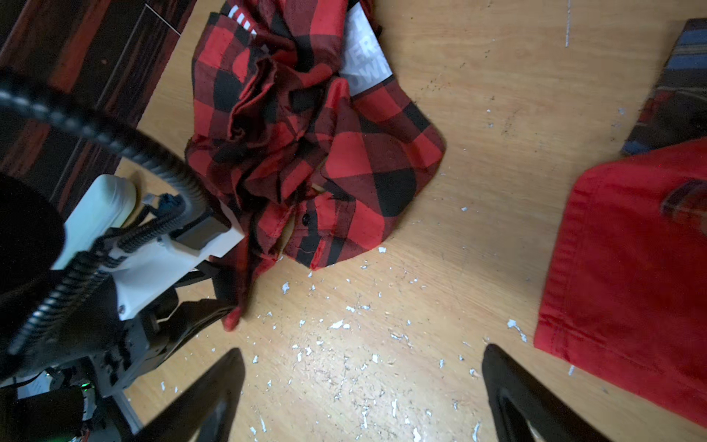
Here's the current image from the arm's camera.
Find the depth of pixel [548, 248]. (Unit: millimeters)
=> 190 mm.
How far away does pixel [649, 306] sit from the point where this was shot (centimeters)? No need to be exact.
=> 16 cm, roughly.
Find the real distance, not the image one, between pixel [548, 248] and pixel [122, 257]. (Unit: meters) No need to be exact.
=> I'd say 0.28 m.
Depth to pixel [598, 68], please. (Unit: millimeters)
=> Estimated at 202 mm.
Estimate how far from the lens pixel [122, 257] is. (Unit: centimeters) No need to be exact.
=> That's 14 cm.
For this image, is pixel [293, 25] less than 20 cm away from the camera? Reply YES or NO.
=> NO
